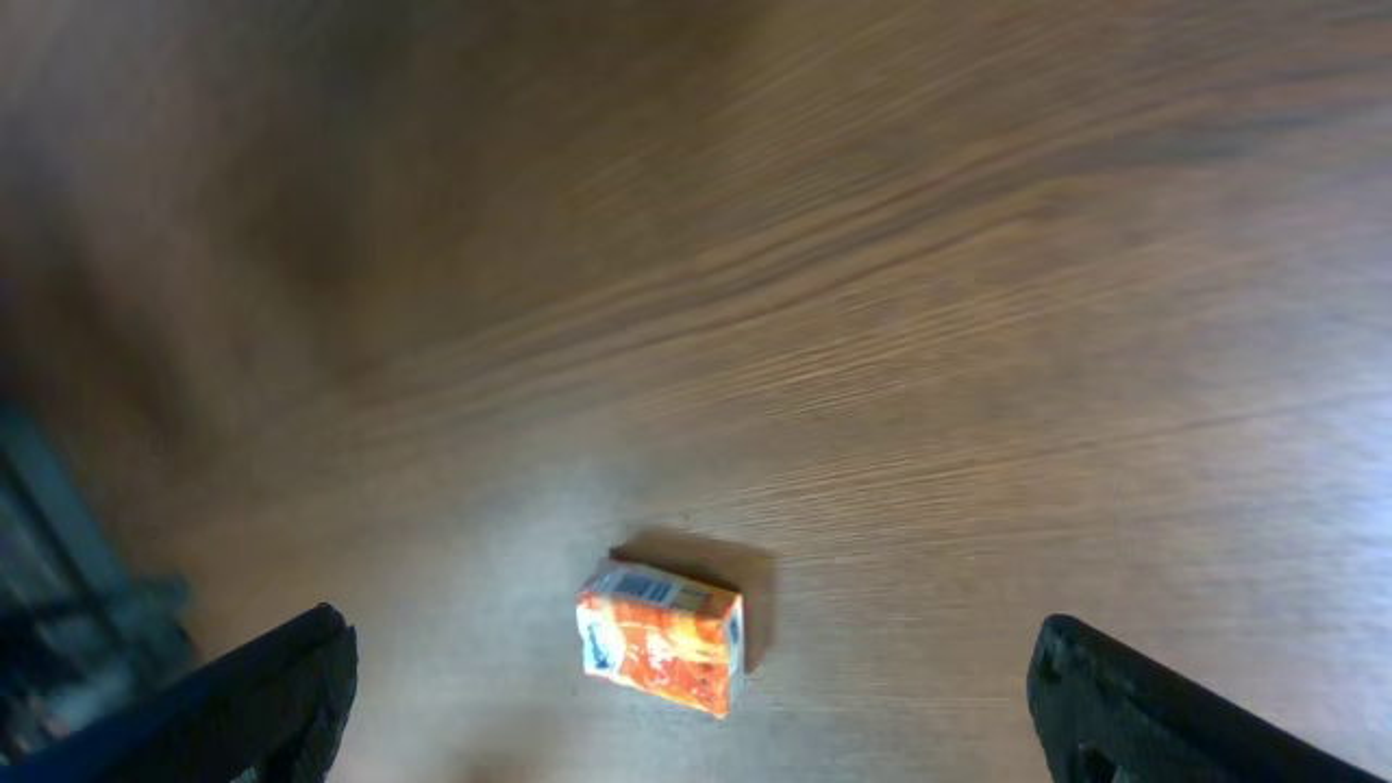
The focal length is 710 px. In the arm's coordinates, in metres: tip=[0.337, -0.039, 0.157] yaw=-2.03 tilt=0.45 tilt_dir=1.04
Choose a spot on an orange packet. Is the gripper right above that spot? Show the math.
Orange packet: at (660, 620)
Where the gripper would land: (910, 321)
Gap right in the image: about -0.083 m
Gap up in the image: about -0.137 m
Image right, in the arm's axes = (cos(yaw), sin(yaw)) = (cos(-2.03), sin(-2.03)) = (-0.443, -0.896)
Image up, in the arm's axes = (-sin(yaw), cos(yaw)) = (0.896, -0.443)
Move = gap right * image right + gap up * image up = -0.083 * (-0.443, -0.896) + (-0.137) * (0.896, -0.443) = (-0.086, 0.135) m
Target = tip + move = (0.337, -0.039) + (-0.086, 0.135) = (0.251, 0.096) m
Length of the move = sqrt((-0.086)^2 + 0.135^2) = 0.160 m
Lined up (within 0.02 m)? 0.160 >= 0.02, so no
